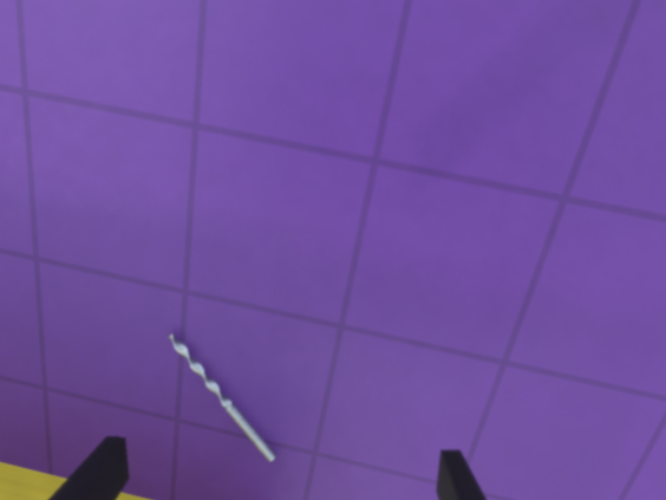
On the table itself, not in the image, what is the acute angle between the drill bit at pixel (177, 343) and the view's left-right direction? About 55°
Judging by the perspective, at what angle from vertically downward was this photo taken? About 18°
